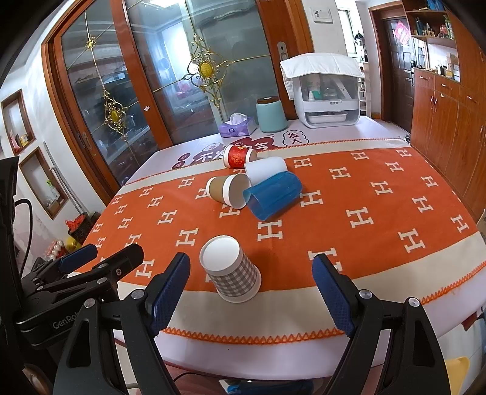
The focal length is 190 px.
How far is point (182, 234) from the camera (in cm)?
38.6
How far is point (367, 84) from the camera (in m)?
2.158
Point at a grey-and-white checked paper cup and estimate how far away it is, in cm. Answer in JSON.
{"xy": [235, 277], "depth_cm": 21.8}
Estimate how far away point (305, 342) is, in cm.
18.7
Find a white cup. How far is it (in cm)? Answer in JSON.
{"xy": [258, 170], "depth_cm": 41.1}
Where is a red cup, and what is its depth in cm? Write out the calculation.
Location: (235, 156)
Edge pixels: (223, 155), (256, 157)
Apparent size = √((256 − 223)² + (157 − 155)²) = 33 px
Physical size ≈ 9.2 cm
Depth = focal length × physical size / apparent size = 190 × 9.2 / 33 = 53.0 cm
